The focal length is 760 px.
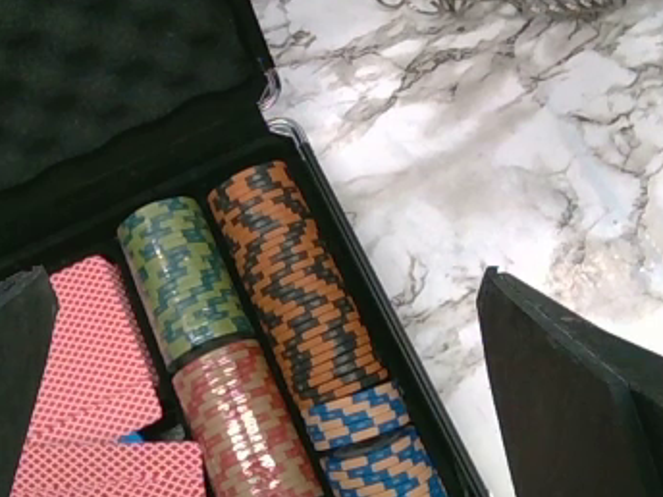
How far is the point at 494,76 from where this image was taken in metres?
0.383

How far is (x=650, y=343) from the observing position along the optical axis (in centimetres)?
33.7

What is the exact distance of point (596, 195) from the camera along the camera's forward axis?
0.359 metres

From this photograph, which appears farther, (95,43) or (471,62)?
(471,62)

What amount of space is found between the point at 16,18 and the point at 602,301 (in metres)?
0.278

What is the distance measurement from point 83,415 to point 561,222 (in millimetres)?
231

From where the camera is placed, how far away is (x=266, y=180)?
32.5 centimetres

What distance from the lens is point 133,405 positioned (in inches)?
12.59

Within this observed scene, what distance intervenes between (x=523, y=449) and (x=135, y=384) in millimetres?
227

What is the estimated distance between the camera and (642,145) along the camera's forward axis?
36.5 centimetres

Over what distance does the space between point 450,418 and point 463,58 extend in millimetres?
186

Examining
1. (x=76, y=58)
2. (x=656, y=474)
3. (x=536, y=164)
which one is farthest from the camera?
(x=536, y=164)

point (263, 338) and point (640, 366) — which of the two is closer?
point (640, 366)

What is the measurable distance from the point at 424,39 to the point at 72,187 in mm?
194

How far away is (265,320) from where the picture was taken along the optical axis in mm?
314

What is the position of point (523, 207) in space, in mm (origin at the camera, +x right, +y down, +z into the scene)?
(90, -20, 361)

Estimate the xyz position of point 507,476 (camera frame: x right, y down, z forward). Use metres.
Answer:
(0.073, 0.095, 0.325)

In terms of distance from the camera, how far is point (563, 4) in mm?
393

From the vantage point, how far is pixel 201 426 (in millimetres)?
299

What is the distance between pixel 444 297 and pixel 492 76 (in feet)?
0.390

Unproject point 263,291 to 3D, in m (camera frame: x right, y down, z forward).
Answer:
(-0.028, 0.018, 0.313)

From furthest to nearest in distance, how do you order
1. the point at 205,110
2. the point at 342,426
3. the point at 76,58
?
the point at 205,110
the point at 76,58
the point at 342,426

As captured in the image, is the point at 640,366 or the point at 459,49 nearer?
the point at 640,366
